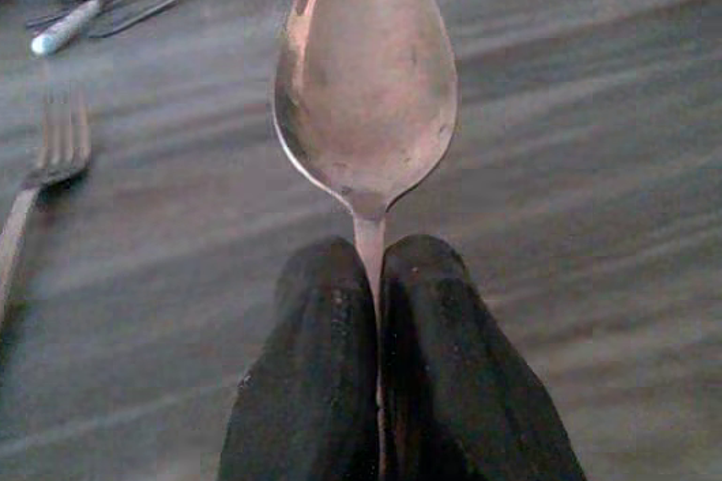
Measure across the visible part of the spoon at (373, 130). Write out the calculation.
Actual span ≈ 4.0 cm
Edges: (274, 94), (442, 155)
Span in pixels = √((442 − 274)² + (155 − 94)²) = 179 px
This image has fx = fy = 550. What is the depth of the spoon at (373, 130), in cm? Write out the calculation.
Depth = focal length × actual span / span in pixels = 550 × 4.0 / 179 = 12.3 cm
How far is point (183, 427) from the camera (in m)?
0.11
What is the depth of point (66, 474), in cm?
10.6
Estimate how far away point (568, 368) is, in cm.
10.8
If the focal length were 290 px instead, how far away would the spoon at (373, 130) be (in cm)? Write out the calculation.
Depth = focal length × actual span / span in pixels = 290 × 4.0 / 179 = 6.5 cm
